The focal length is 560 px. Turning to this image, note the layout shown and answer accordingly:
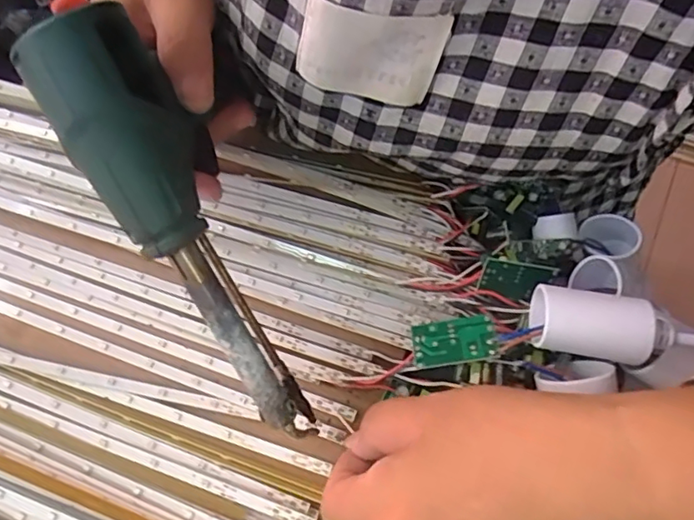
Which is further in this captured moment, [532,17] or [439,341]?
[439,341]

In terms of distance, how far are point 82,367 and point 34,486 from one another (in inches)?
2.22

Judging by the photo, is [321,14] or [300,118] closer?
[321,14]

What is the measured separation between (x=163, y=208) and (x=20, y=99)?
19.1 centimetres

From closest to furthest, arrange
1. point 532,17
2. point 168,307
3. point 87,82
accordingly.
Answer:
point 87,82 → point 532,17 → point 168,307

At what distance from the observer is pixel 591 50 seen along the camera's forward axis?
0.209 metres

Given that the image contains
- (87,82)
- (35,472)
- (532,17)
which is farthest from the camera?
(35,472)

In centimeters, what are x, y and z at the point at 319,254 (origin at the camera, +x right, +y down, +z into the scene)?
(-1.5, -0.3, 29.5)

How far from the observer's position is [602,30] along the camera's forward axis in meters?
0.203

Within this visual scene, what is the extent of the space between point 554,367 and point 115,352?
0.686 ft

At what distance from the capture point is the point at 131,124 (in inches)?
7.41

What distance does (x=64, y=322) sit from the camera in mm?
279

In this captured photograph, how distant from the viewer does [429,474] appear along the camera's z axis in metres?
0.192

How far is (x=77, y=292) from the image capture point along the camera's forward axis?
285 mm

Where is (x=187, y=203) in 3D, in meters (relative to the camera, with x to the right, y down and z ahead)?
(-0.059, -0.021, 0.203)

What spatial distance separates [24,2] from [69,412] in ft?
3.232

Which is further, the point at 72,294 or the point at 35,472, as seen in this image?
the point at 72,294

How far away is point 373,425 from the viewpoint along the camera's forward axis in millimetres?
233

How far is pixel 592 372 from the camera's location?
0.251 metres

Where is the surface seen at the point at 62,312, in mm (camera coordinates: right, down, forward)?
(-147, 27, 282)

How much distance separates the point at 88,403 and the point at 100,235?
0.289 feet

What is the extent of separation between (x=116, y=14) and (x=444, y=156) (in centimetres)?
14.5

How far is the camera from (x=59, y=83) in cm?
18.2
